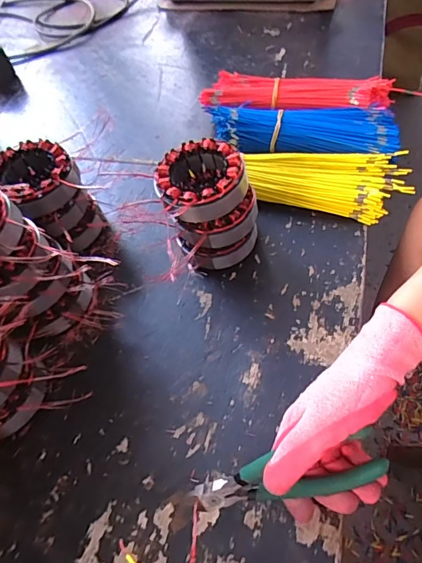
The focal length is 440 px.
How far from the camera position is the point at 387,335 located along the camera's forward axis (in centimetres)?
29.3

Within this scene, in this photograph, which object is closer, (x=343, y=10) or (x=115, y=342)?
(x=115, y=342)

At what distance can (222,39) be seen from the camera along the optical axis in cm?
75.9

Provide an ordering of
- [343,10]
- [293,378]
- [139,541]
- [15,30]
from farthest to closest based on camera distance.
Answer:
[15,30] → [343,10] → [293,378] → [139,541]

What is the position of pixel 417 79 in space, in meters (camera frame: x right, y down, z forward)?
(0.690, -0.673, 1.351)

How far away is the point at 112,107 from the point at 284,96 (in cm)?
27.9

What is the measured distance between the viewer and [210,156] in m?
0.440

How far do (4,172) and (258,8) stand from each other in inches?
23.61

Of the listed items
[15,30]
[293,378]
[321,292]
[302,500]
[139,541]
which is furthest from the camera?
[15,30]

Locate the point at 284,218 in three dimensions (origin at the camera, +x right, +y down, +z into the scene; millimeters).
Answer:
(89, -76, 513)

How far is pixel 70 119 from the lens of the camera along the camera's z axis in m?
0.703

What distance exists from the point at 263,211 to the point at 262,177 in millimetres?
41

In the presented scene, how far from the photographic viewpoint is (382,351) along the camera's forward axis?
0.290m

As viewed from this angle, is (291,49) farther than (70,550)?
Yes

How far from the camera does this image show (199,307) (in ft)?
1.538

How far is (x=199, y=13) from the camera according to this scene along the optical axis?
0.836 meters

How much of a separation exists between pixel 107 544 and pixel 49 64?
766 millimetres

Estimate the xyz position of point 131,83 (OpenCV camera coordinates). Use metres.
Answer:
(-0.129, -0.332, 0.739)

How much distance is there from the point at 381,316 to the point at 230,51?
0.609 meters

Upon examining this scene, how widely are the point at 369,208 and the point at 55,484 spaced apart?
412 mm

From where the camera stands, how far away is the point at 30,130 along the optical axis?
0.718 meters

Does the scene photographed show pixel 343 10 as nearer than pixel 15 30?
Yes

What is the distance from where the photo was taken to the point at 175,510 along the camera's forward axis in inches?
14.48
